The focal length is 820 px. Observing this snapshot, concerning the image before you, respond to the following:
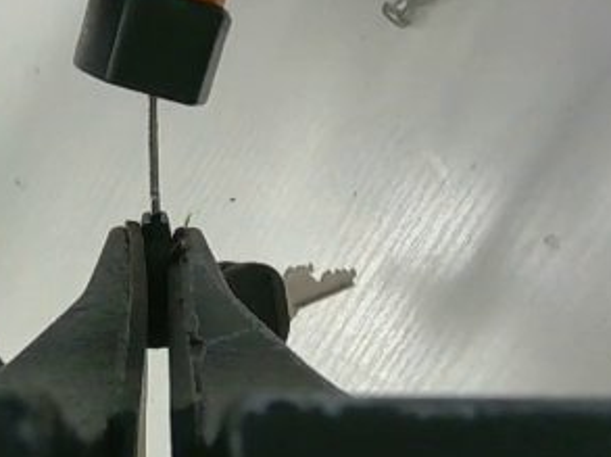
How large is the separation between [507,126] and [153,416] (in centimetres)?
17.3

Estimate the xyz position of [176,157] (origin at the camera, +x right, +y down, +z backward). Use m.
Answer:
(-0.044, -0.024, -0.271)

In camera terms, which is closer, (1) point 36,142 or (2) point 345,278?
(2) point 345,278

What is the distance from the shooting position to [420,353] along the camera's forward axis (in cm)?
23.1

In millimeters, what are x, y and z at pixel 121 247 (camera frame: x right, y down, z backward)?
(-30, 3, -129)

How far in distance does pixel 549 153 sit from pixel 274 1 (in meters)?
0.096

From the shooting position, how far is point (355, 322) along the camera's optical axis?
0.787 ft

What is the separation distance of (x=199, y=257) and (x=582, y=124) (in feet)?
0.419

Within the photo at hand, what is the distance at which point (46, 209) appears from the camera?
0.298 m

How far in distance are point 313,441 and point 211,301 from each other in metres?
0.072

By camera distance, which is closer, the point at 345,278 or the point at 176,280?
the point at 176,280

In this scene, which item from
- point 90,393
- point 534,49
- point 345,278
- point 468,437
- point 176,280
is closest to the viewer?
point 468,437

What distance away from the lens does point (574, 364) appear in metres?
0.214

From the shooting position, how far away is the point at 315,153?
0.248m

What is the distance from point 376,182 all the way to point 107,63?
5.05 inches

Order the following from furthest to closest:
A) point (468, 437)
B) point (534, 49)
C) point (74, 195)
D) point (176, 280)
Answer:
point (74, 195) > point (534, 49) > point (176, 280) > point (468, 437)

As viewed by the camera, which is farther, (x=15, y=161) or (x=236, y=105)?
(x=15, y=161)

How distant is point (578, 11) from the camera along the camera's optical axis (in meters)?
0.216

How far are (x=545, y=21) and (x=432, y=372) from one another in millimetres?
97

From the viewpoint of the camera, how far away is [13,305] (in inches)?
11.94

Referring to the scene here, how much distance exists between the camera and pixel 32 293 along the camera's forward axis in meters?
0.299

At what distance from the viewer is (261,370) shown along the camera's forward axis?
85mm

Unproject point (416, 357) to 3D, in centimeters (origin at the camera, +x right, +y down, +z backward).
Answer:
(2.9, 3.4, -23.2)
